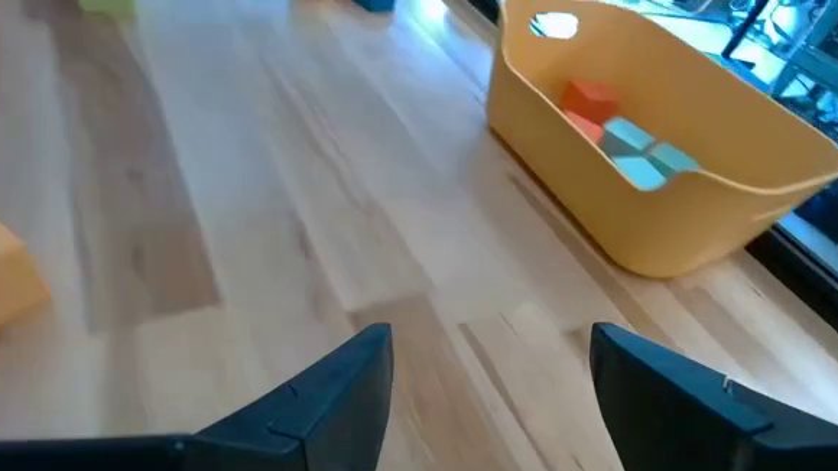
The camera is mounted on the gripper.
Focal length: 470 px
Prompt: How far are the tips of the gripper jaws from the yellow block @ column 15, row 291?
Response: approximately 161 mm

Prompt: how much left or right till im lined up with the red block @ column 590, row 98
Response: 88 mm right

Prompt: Is the pale blue block @ column 627, row 139 within 45 mm of the gripper's line of approach? Yes or no?
Response: no

Prompt: How far is it, along the gripper's heading, from the fingertips to the red block @ column 590, row 98?
Response: approximately 267 mm

